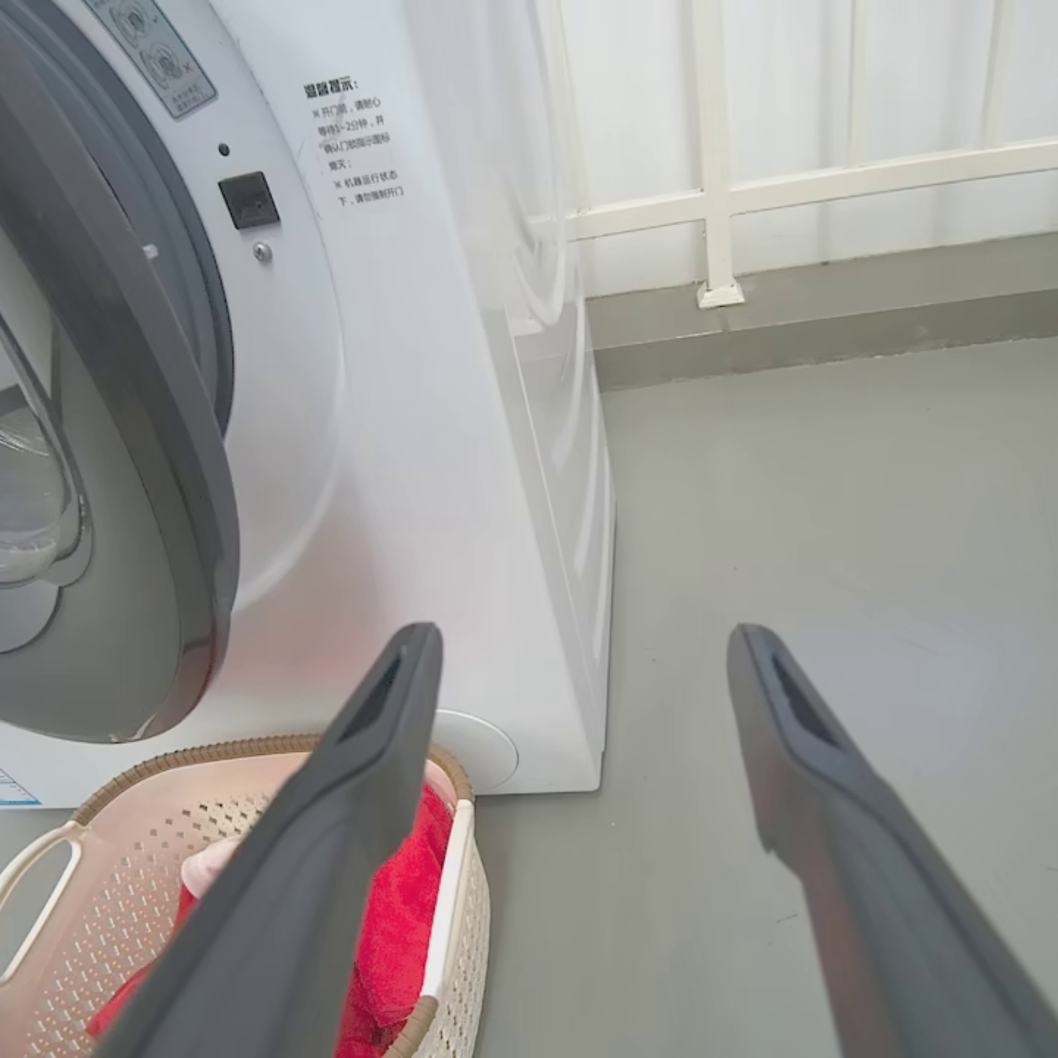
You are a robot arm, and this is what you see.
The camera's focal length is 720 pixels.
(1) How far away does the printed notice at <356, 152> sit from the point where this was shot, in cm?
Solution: 29.2 centimeters.
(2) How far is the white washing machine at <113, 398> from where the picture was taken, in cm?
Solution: 23.4 centimeters.
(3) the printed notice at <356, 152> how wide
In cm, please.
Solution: 3.3 centimeters.
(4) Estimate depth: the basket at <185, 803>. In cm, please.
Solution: 50.3 centimeters.
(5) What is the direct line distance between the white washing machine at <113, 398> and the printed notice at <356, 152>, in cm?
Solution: 14.2 centimeters.
